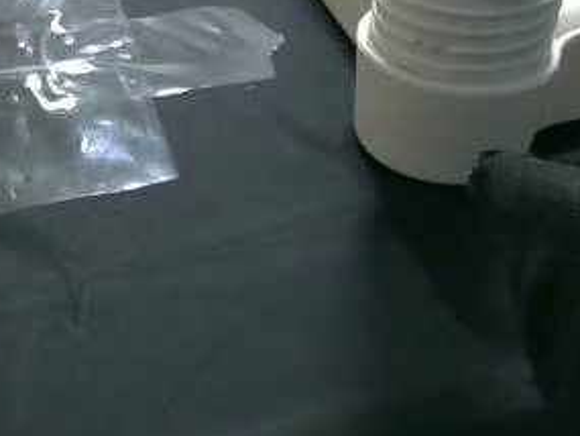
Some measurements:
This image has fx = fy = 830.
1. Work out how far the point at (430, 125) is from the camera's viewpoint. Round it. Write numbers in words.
twenty-three centimetres
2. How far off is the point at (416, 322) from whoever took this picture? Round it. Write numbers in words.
twenty-one centimetres
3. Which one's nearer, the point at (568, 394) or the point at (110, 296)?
the point at (568, 394)
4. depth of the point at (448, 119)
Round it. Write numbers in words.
twenty-three centimetres
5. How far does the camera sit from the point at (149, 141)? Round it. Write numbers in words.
twenty-six centimetres
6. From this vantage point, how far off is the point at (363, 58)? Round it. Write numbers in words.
twenty-four centimetres
